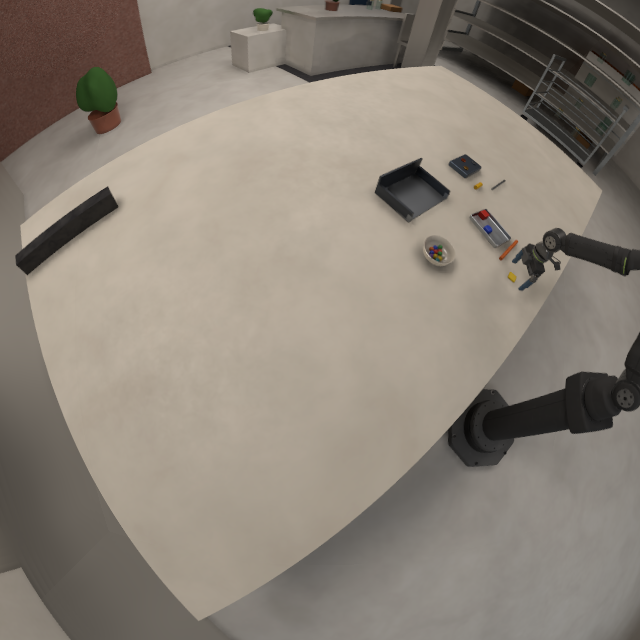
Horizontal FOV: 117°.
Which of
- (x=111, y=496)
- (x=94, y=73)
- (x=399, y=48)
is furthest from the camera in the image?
(x=399, y=48)

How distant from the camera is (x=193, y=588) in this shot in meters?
0.554

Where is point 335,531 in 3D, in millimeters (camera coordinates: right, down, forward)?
(39, 534, 664)

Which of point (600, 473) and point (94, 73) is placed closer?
point (600, 473)

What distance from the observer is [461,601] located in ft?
3.725

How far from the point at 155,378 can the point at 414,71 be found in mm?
2562

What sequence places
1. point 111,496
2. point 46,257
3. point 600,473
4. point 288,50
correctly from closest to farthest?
point 111,496 < point 46,257 < point 600,473 < point 288,50

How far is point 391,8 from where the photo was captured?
9.184ft

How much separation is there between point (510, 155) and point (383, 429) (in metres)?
1.695

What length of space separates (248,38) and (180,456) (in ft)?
13.368

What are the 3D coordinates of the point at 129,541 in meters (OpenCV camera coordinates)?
(-0.933, 1.085, 1.055)

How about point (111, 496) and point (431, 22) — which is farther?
point (431, 22)

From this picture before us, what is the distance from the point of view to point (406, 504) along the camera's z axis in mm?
1379

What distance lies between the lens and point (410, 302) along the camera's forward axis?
37.02 inches

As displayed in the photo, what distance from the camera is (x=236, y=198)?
3.428 ft

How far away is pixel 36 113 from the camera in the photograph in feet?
7.158

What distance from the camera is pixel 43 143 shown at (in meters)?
2.319

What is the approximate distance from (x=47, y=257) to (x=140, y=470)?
0.898 metres

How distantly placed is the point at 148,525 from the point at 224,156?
133.2 centimetres

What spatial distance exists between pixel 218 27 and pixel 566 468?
6468 mm

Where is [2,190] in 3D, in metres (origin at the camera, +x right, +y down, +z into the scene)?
(-2.692, -1.098, 1.489)

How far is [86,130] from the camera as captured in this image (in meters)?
2.390

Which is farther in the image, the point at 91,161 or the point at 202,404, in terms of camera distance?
the point at 91,161
